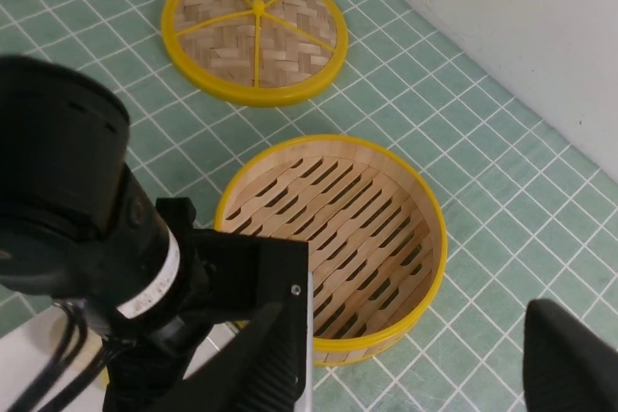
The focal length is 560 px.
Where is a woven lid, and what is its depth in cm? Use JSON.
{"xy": [255, 32], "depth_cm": 68.5}
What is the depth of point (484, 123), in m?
0.734
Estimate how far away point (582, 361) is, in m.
0.089
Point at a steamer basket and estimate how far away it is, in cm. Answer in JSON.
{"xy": [324, 191], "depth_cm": 60.6}
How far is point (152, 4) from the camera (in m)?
0.722
